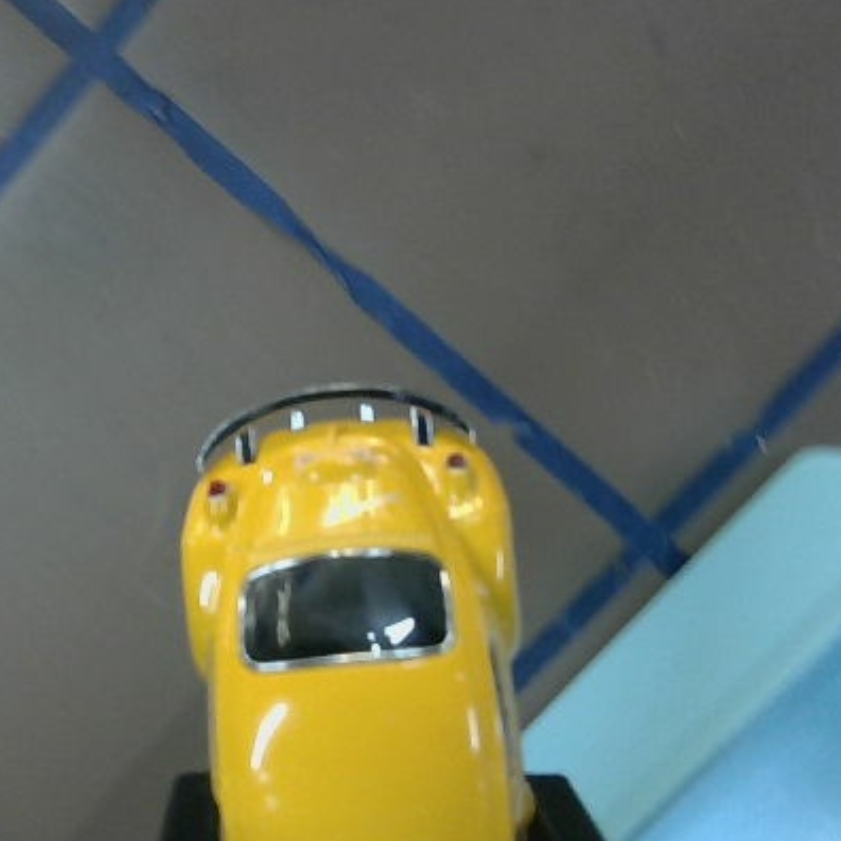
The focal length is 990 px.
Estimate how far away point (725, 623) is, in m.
0.27
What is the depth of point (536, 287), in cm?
31.3
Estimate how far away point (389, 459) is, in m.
0.14
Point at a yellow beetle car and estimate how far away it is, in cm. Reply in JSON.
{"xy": [351, 604], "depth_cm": 12.8}
